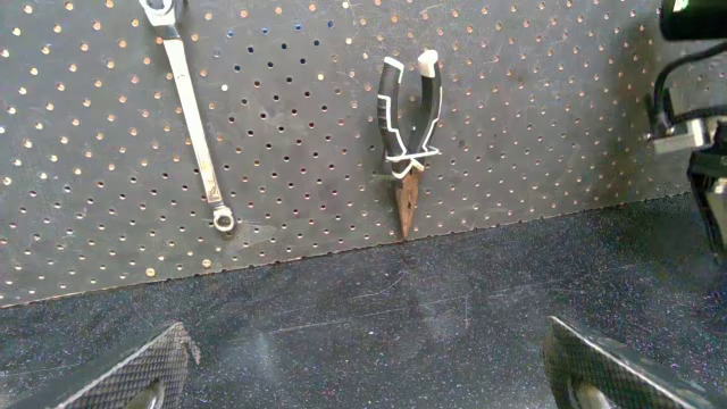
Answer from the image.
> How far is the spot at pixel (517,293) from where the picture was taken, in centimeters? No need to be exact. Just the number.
31
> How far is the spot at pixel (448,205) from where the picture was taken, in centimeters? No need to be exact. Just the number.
37
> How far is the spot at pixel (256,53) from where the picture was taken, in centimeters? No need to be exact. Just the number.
29
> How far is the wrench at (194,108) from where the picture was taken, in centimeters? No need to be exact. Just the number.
29
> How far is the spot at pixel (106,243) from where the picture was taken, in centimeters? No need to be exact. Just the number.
33
